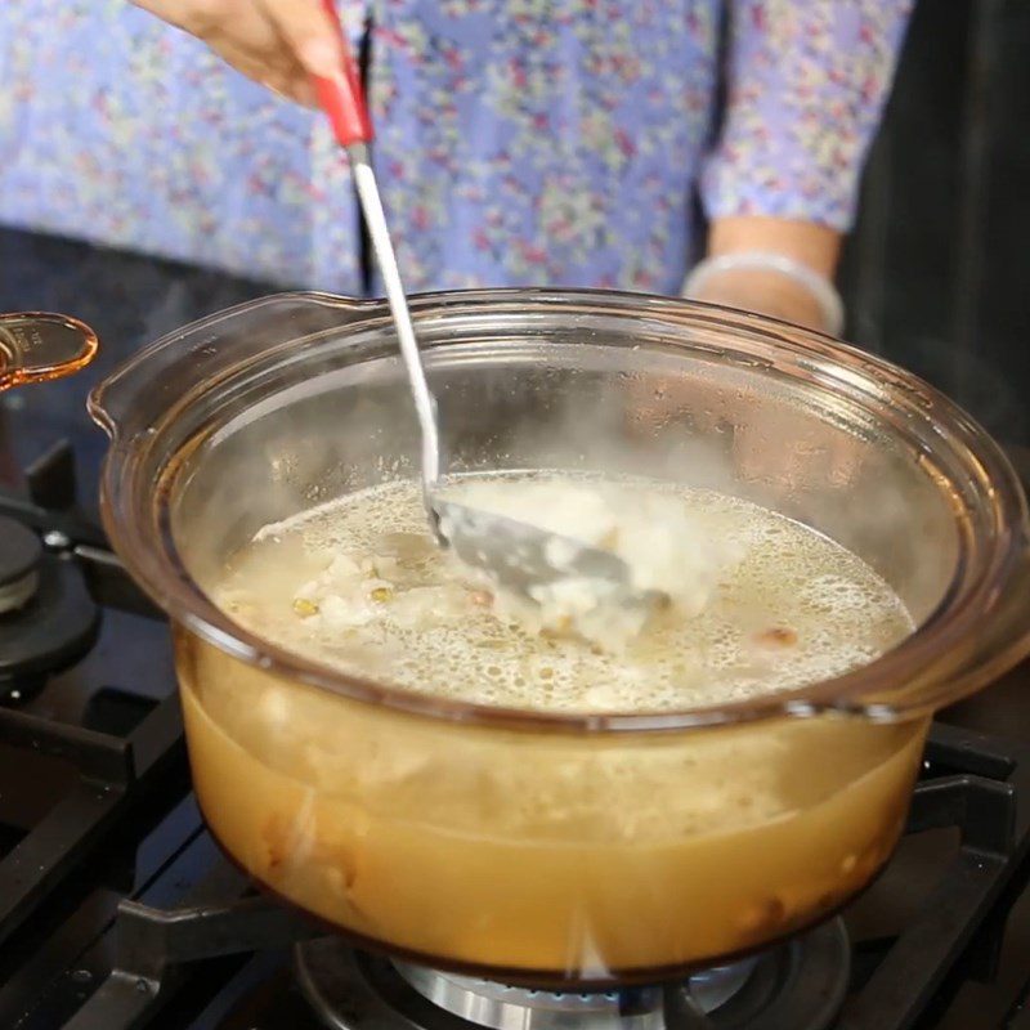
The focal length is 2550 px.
> If I'm looking through this camera, how far away is the metal ladle? Use a full sentence.
From where the picture was taken, the metal ladle is about 85.1 cm away.
> For my depth test, please say which of point (10, 724) and point (346, 882) is the farther object. Use a full sentence.
Of point (10, 724) and point (346, 882), the one farther from the camera is point (10, 724).
> Tell me how far into the scene point (419, 563) sits, measured from the camera. Use a full sentence.
The distance between the camera and point (419, 563) comes out to 87.4 cm.
> depth from camera for point (130, 546)
Use a full sentence.
The distance between the camera and point (130, 546) comes out to 75.0 cm.
